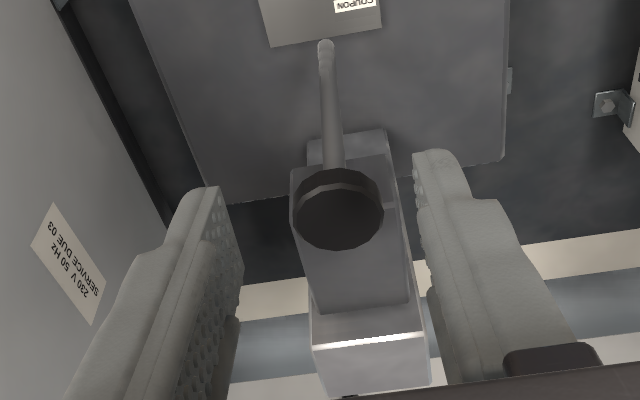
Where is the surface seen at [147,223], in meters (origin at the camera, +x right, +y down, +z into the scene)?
(-0.154, 0.021, 0.501)

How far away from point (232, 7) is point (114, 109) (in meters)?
0.17

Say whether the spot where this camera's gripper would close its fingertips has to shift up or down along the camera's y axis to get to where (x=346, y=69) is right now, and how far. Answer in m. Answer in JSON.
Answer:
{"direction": "up", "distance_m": 0.093}

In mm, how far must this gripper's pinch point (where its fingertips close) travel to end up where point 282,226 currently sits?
432

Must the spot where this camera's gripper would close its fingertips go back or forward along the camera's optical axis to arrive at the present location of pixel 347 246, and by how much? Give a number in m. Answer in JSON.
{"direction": "forward", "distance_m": 0.071}

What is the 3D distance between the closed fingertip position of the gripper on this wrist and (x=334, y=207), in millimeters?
57

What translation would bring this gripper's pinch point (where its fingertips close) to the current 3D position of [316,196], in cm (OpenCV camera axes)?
(-0.2, -0.5, 5.3)

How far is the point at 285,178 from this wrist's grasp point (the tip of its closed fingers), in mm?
294

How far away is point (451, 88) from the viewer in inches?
15.60

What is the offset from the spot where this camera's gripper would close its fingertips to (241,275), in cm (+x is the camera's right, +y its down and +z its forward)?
(-2.3, 1.7, 0.3)

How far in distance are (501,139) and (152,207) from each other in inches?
12.27

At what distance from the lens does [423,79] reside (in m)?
0.39

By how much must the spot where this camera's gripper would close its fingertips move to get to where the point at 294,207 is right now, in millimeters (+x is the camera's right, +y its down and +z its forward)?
(-11, -1, 59)

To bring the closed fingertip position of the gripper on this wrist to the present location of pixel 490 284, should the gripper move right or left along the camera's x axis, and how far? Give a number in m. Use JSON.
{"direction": "right", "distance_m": 0.027}

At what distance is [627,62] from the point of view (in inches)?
18.47

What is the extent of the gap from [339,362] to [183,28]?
0.757ft

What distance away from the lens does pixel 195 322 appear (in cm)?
10.6

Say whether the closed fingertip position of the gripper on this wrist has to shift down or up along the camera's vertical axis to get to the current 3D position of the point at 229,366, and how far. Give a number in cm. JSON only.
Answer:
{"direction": "down", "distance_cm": 3.3}

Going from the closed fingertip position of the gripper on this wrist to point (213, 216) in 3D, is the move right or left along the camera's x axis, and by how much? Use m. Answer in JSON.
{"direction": "left", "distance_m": 0.027}

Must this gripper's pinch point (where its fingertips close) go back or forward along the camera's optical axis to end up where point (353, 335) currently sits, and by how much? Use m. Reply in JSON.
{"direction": "forward", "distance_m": 0.129}
